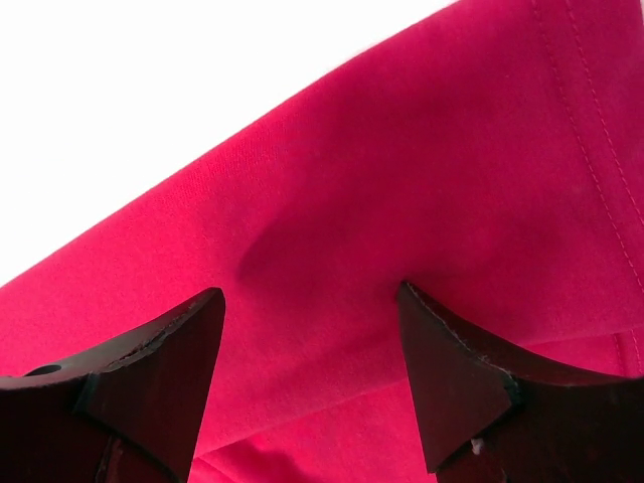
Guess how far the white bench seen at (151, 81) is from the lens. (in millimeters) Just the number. 142
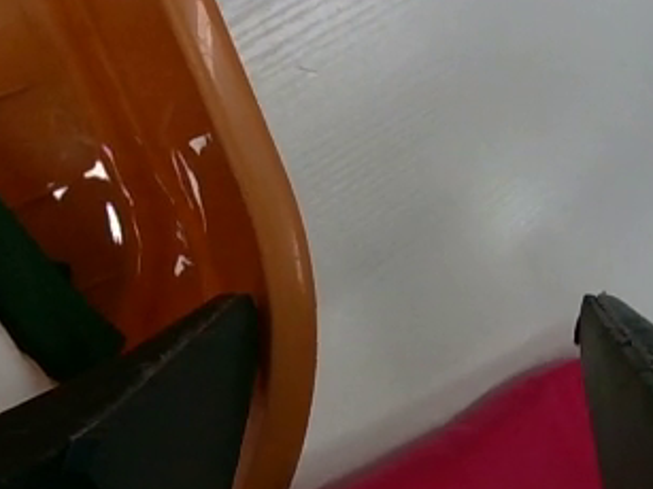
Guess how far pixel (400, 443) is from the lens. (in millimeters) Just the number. 334
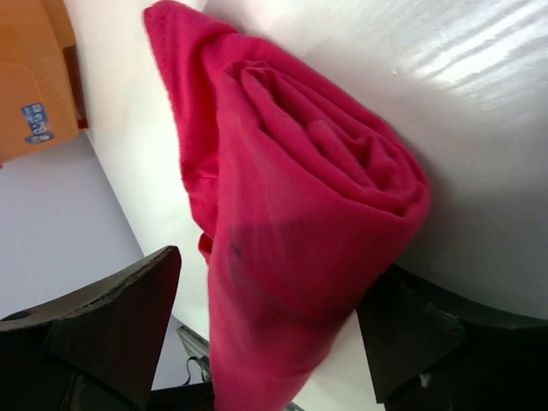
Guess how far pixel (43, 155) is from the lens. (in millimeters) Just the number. 706
